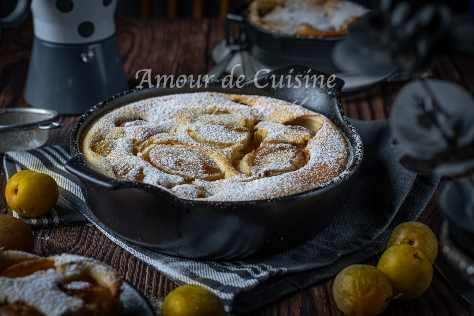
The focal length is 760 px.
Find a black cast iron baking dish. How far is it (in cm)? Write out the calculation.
Position in the image: (224, 217)
Edges: (87, 203), (355, 177)
Apparent span = sqrt((355 - 87)^2 + (203 - 177)^2) = 269 px
Real span: about 20.7 cm
Depth = focal length * real span / apparent span = 760 * 20.7 / 269 = 58.5 cm
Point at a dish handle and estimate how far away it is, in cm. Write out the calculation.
Position in the image: (90, 173)
Edges: (67, 160), (118, 188)
Apparent span = sqrt((118 - 67)^2 + (188 - 160)^2) = 58 px
Real span: about 4.4 cm
Depth = focal length * real span / apparent span = 760 * 4.4 / 58 = 57.7 cm
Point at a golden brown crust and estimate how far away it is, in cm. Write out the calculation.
Position in the image: (218, 145)
Edges: (83, 140), (347, 151)
Apparent span = sqrt((347 - 83)^2 + (151 - 140)^2) = 264 px
Real span: about 23.2 cm
Depth = focal length * real span / apparent span = 760 * 23.2 / 264 = 66.8 cm
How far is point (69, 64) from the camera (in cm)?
85.2
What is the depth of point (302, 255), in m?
0.621
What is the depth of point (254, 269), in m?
0.593
